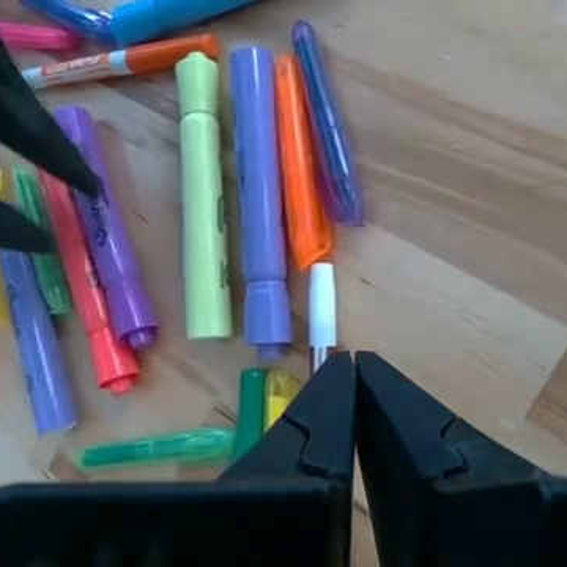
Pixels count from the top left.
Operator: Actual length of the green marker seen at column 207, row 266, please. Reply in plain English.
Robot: It's about 12 centimetres long.
